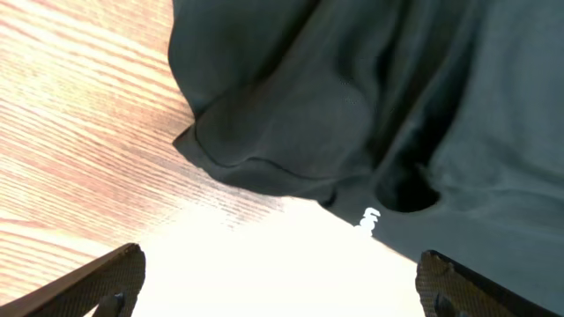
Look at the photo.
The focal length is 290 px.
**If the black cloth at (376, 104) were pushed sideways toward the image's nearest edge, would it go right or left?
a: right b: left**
a: right

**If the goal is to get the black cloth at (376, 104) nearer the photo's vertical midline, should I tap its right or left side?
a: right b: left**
a: right

